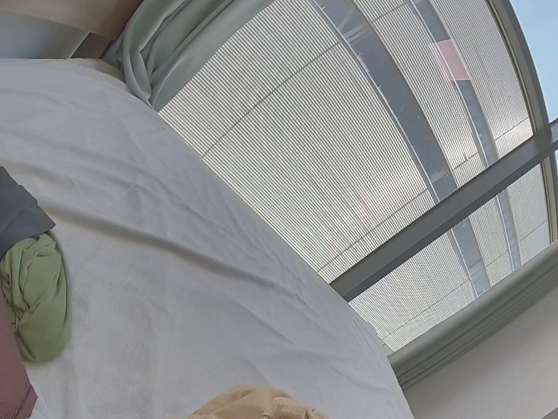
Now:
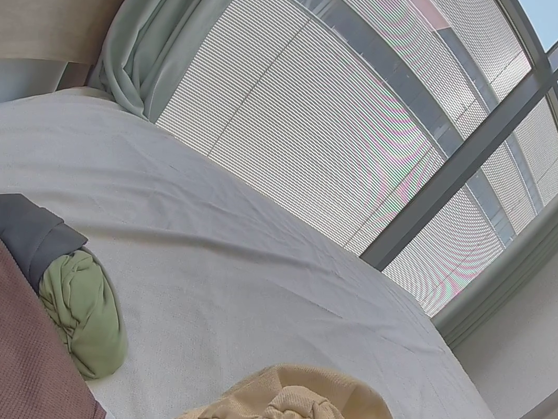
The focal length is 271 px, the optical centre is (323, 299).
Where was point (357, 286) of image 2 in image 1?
[318, 313]
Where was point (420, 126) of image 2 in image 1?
[420, 167]
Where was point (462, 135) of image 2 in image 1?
[457, 183]
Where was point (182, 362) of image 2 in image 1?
[119, 362]
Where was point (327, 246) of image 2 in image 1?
[299, 268]
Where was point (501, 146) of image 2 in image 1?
[492, 200]
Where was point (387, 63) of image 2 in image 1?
[395, 103]
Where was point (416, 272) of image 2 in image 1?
[383, 308]
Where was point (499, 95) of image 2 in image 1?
[499, 152]
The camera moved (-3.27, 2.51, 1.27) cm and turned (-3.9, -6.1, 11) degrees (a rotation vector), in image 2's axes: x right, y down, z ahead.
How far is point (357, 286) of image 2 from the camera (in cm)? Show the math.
Match in image 1: (318, 313)
Lens distortion: small
Corrected for the turn = (318, 313) rotated by (3.9, 6.1, -11) degrees = (348, 293)
Shift in x = 348 - 357 = -9 px, too small to triangulate
Estimated depth ≈ 98.9 cm
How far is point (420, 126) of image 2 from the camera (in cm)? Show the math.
Match in image 1: (420, 167)
Lens distortion: too large to triangulate
Estimated depth ≈ 117.2 cm
